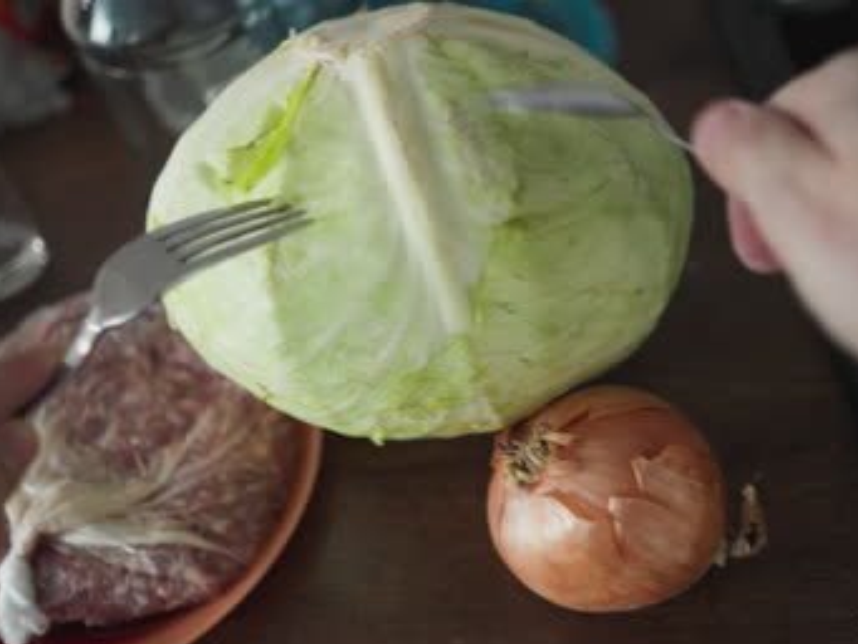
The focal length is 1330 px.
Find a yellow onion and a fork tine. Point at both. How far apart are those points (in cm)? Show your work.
Yellow onion: at (607, 501), depth ~ 45.1 cm
Fork tine: at (235, 232), depth ~ 42.4 cm
Gap across the image ~ 15.1 cm
Depth gap = 45.1 - 42.4 = 2.7 cm
Total distance = sqrt(gap across the image**2 + depth gap**2) = sqrt(15.1**2 + 2.7**2) = 15.3 cm
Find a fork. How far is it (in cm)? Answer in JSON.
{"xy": [167, 270], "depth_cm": 42.8}
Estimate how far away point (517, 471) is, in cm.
46.5
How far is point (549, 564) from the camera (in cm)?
46.1
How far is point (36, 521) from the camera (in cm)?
49.1
